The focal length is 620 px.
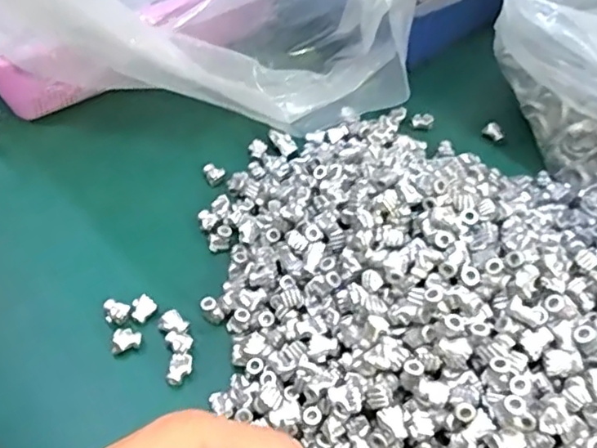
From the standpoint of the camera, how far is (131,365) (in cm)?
36.7

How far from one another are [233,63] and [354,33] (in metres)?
0.107

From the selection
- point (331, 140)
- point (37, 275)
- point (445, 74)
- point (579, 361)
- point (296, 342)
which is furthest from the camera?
point (445, 74)

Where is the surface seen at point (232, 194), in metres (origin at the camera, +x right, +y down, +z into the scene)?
(-0.049, -0.022, 0.455)

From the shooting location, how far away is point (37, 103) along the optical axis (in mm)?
479

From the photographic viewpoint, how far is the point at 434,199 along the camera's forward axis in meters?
0.378

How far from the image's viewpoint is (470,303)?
328 millimetres

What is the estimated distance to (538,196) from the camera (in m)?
0.461

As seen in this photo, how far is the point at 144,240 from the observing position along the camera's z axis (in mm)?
429

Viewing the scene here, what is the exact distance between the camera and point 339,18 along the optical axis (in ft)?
1.658

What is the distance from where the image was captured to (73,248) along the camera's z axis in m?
0.416

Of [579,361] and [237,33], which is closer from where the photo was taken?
[579,361]

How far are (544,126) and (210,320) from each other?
0.292m

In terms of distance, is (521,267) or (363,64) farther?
(363,64)

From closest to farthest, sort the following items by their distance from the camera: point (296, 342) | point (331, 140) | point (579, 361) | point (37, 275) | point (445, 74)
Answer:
point (579, 361) → point (296, 342) → point (37, 275) → point (331, 140) → point (445, 74)

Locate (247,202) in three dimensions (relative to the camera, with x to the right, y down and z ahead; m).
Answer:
(-0.037, -0.016, 0.445)

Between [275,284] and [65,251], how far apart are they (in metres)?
0.148

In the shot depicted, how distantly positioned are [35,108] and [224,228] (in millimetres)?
193

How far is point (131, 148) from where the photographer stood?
19.22 inches

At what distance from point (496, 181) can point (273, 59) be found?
214mm

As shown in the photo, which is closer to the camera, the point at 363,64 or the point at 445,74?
the point at 363,64

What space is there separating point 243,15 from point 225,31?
0.065 feet

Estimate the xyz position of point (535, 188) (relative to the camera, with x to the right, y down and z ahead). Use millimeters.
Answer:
(173, -26, 467)
